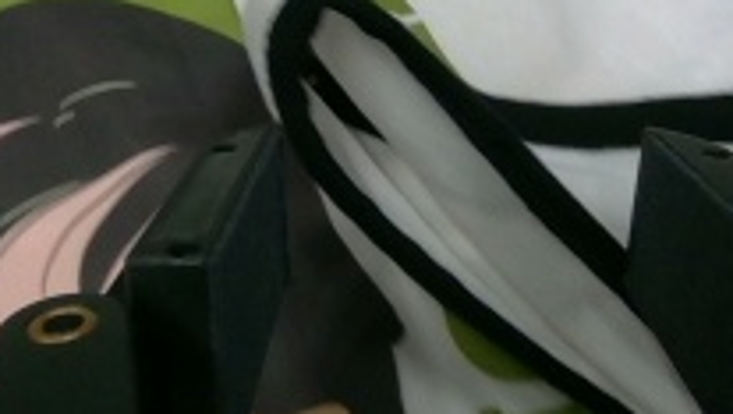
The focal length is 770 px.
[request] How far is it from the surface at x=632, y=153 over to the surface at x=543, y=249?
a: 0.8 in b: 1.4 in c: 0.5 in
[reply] b: 1.4 in
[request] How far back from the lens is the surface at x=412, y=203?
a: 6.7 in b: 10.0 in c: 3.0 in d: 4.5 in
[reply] d: 4.5 in
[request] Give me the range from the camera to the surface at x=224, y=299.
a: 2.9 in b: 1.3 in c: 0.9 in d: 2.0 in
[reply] a: 2.9 in
